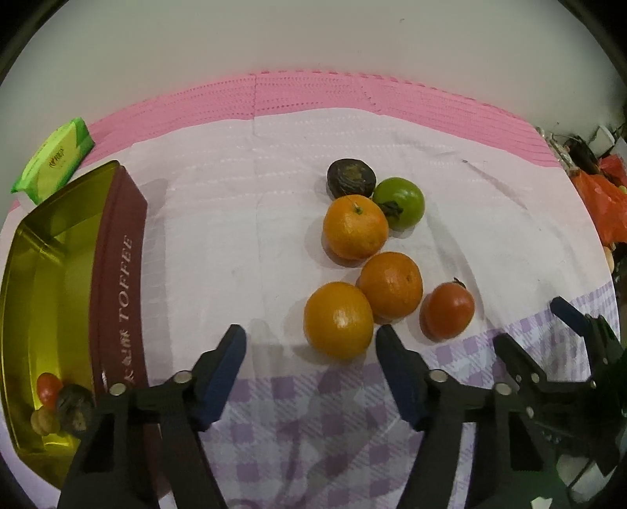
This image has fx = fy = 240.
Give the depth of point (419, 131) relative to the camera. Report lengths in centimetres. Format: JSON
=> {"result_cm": 22.6}
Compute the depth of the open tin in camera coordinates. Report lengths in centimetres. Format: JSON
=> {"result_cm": 11.1}
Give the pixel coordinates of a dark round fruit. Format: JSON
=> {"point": [351, 177]}
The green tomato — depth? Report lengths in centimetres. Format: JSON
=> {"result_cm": 14.5}
